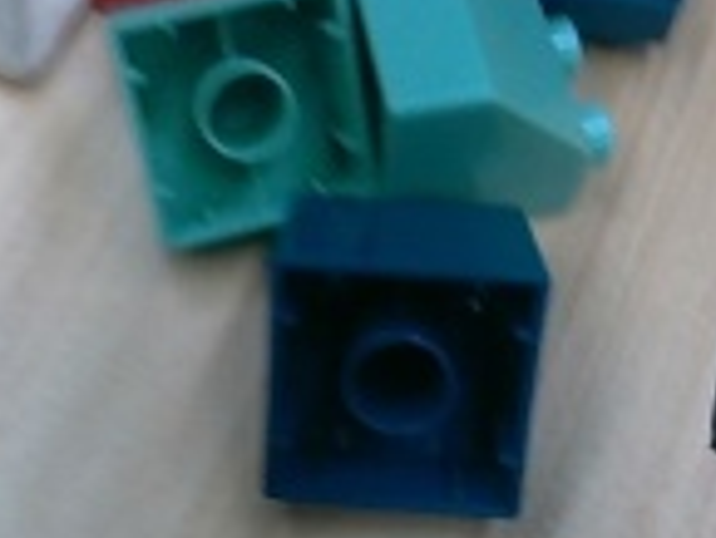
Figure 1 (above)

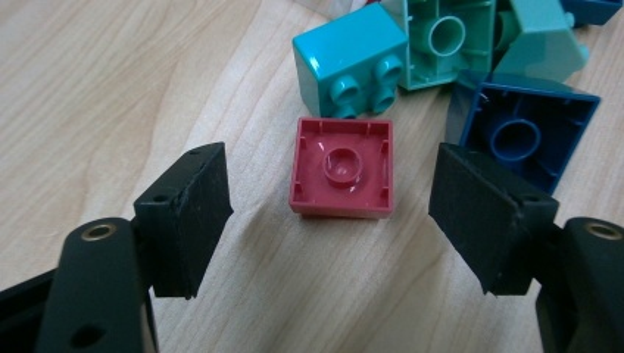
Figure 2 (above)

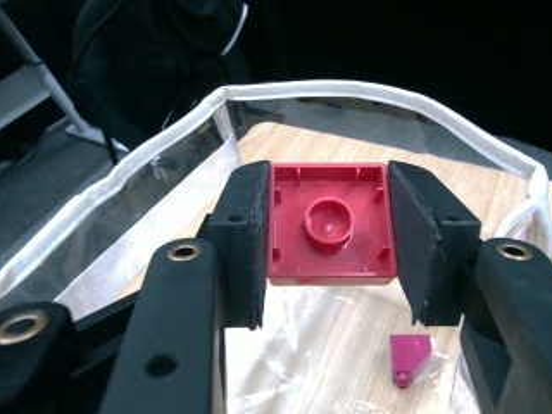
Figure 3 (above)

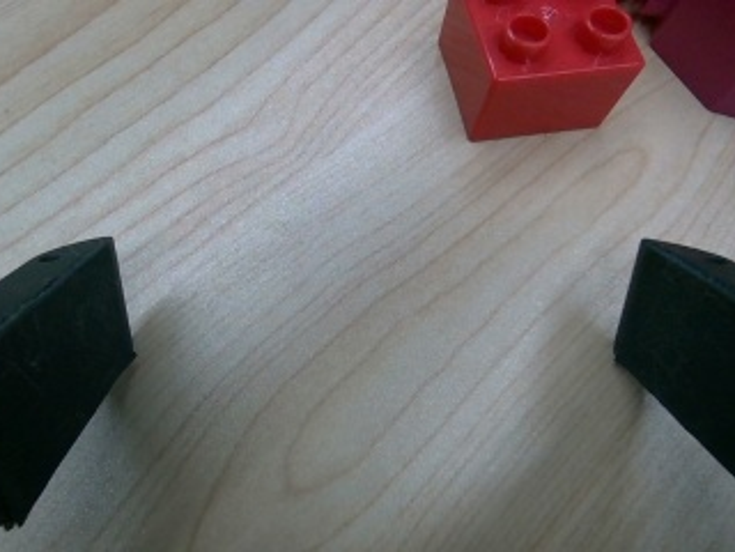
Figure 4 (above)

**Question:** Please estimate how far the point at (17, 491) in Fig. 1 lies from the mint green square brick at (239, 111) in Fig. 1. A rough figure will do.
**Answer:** 61mm

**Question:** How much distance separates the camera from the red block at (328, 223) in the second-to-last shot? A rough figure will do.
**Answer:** 107mm

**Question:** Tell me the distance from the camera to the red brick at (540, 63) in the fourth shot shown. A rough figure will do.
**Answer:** 102mm

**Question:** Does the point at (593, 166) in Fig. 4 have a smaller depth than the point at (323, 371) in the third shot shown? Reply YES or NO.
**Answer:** YES

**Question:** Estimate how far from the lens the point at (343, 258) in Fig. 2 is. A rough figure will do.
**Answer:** 107mm

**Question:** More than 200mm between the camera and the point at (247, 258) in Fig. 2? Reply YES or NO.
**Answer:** NO

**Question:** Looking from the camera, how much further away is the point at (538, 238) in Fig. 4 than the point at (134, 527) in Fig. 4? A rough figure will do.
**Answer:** 26mm

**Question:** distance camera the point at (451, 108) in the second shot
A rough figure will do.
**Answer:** 117mm

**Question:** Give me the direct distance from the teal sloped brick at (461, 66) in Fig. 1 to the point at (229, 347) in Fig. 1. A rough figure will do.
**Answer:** 50mm

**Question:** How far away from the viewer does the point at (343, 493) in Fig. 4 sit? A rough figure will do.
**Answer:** 87mm

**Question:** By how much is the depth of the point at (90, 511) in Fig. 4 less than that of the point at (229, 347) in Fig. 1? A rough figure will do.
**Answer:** 68mm

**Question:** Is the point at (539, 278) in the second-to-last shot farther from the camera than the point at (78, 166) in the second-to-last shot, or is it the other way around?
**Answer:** The point at (78, 166) in the second-to-last shot

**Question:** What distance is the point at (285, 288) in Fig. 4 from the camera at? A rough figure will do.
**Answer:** 101mm

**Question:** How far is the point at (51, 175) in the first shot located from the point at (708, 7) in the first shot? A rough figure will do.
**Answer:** 110mm

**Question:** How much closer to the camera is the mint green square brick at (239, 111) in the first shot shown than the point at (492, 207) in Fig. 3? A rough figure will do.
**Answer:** 241mm

